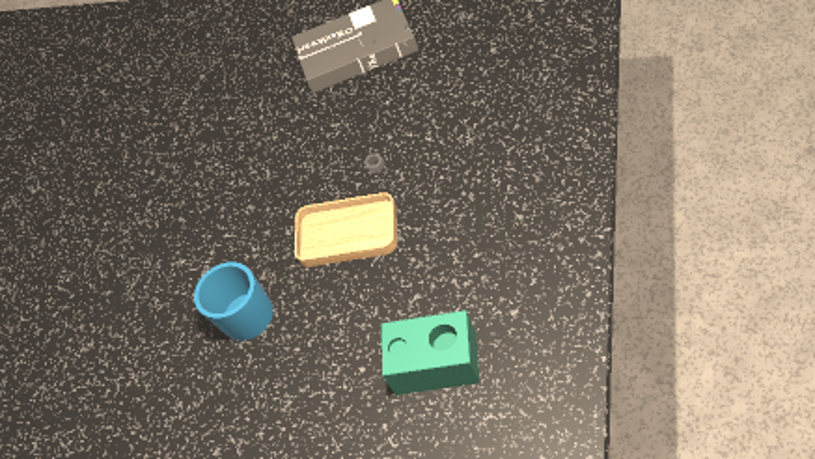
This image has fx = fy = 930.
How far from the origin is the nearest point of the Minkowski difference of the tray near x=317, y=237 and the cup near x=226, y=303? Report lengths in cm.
4.9

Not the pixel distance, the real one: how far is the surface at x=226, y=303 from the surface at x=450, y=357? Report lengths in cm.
27.4

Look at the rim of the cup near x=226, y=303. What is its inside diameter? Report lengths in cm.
5.4

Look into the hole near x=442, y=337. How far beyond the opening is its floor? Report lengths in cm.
1.8

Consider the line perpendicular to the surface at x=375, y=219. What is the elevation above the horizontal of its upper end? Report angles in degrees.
90

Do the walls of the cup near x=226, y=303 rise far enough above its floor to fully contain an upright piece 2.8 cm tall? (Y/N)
Y

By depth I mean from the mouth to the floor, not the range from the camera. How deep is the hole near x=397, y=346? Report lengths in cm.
0.6

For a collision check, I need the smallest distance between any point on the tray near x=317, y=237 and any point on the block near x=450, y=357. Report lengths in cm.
10.8

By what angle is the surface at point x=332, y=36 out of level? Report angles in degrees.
0

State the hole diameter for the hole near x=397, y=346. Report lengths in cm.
1.8

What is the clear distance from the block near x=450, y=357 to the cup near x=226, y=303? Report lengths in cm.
13.8

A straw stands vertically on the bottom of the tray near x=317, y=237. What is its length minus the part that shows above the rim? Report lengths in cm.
1.2

